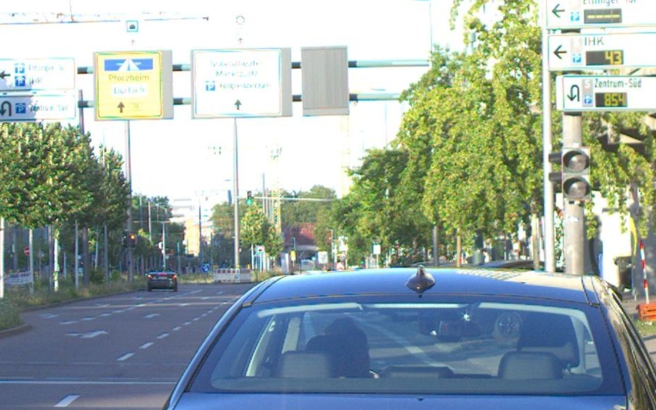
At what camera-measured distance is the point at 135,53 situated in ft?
224

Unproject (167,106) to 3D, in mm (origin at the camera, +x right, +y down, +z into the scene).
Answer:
(-4437, -2695, 68207)

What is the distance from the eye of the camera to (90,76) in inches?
2685

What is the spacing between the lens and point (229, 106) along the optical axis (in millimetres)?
68184

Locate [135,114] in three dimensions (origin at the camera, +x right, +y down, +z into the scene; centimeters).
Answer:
(-535, -249, 6826)

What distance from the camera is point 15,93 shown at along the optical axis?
224ft

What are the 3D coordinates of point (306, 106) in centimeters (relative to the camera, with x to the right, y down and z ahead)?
(-59, -268, 6785)

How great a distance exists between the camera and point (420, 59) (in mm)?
68717

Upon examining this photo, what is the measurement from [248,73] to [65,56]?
510cm

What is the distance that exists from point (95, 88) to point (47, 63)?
1520 mm

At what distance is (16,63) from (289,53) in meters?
7.59

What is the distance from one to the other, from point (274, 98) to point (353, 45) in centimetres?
260

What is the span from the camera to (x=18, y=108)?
68130 mm

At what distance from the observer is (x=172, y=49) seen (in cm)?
6834

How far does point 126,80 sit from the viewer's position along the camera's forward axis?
68208 mm

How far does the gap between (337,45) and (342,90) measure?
4.01 feet

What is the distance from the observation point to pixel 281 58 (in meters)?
68.2
